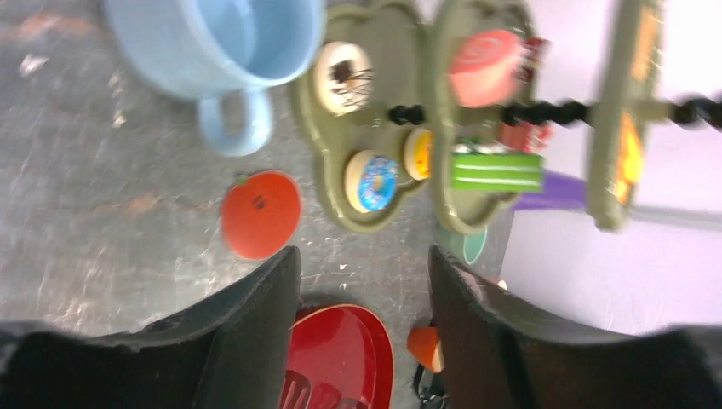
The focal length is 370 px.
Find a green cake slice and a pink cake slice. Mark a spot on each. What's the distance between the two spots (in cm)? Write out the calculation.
Green cake slice: at (496, 170), depth: about 30.3 cm
Pink cake slice: at (485, 68), depth: about 28.1 cm
Gap across the image: about 7.8 cm
Depth gap = 30.3 - 28.1 = 2.2 cm
Distance = sqrt(gap across the image^2 + depth gap^2) = sqrt(7.8^2 + 2.2^2) = 8.1 cm
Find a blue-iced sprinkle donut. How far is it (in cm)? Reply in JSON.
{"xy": [372, 181], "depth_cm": 39.8}
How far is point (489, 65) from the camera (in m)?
0.280
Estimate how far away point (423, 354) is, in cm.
55.2
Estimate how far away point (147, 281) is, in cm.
26.0
